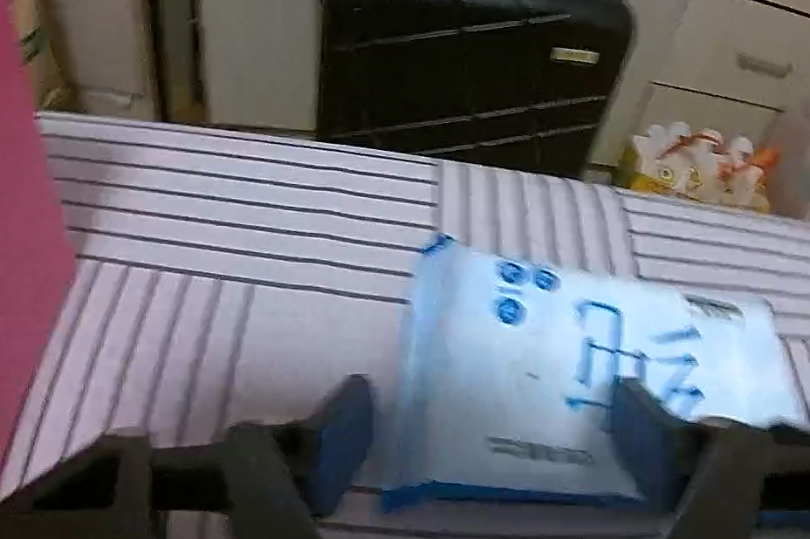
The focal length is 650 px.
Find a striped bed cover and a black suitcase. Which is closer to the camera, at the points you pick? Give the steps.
Striped bed cover: at (244, 271), depth ≈ 18.9 cm
Black suitcase: at (482, 63), depth ≈ 69.8 cm
Depths: 18.9 < 69.8
Answer: striped bed cover
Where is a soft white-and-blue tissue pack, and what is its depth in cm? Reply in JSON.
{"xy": [516, 354], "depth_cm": 16.8}
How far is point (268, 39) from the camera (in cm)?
89.9
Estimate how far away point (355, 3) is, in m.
0.641
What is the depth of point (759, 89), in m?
1.019
